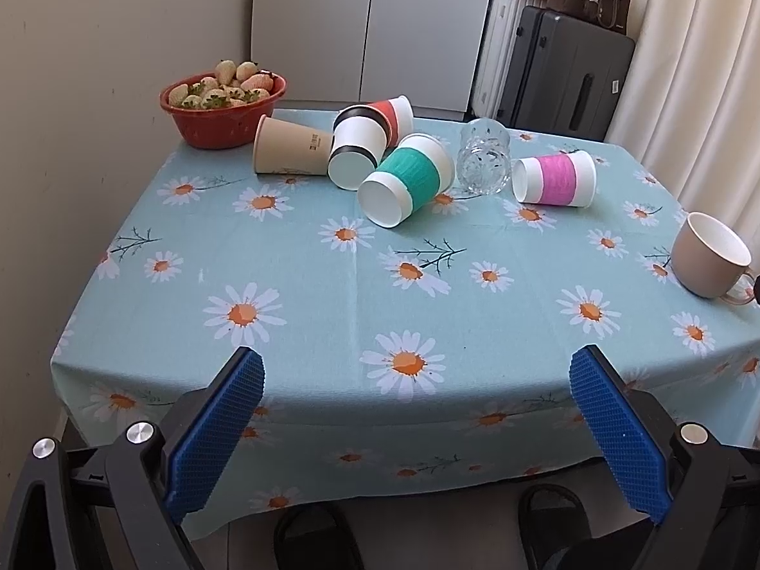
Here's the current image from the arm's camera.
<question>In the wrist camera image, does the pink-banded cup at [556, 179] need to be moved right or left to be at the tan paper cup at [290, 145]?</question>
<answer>Left</answer>
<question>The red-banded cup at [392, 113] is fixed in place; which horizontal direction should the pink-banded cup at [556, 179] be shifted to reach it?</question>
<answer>Left</answer>
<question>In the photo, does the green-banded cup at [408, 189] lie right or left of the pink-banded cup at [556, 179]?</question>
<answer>Left</answer>
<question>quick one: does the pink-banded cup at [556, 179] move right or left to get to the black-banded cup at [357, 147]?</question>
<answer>Left</answer>
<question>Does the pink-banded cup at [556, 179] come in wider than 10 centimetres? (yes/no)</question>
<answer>No</answer>
